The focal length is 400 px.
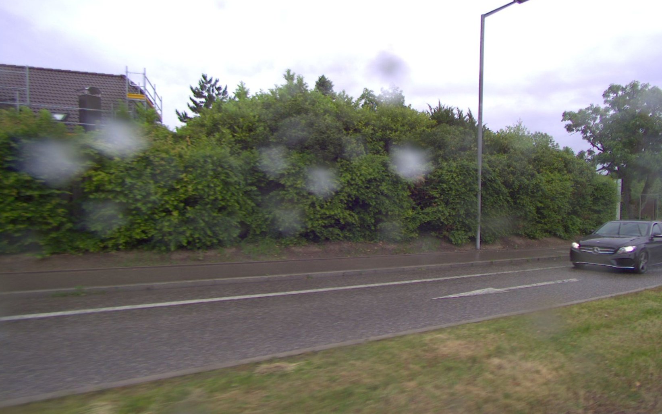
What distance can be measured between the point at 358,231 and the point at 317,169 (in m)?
2.44

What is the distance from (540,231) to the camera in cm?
1697

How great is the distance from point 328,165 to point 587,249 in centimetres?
814

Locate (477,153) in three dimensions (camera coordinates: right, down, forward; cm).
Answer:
(530, -185, 1409)

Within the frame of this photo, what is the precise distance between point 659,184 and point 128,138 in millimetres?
71300

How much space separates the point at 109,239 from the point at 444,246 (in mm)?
9902

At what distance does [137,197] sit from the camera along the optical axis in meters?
9.11

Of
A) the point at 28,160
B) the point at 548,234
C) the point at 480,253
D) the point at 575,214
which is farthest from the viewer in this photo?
the point at 575,214

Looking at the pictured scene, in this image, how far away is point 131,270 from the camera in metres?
8.77

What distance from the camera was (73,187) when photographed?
10.2 meters

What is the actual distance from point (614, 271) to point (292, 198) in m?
9.42

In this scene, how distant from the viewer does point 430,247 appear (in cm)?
1314

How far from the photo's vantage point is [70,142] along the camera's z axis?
8986 mm

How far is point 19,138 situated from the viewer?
27.3 ft

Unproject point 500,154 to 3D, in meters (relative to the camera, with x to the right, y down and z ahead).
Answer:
(6.93, -2.06, 15.86)

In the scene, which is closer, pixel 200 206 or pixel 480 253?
pixel 200 206

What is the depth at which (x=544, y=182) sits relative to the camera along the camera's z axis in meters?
16.8

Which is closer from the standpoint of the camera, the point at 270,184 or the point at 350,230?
the point at 270,184

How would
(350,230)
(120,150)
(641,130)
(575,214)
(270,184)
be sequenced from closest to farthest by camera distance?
(120,150) → (270,184) → (350,230) → (575,214) → (641,130)

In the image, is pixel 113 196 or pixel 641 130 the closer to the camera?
pixel 113 196

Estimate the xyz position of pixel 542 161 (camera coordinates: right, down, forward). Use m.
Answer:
(9.39, -1.94, 17.13)

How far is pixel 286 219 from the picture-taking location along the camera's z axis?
430 inches

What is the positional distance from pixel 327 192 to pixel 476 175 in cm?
589
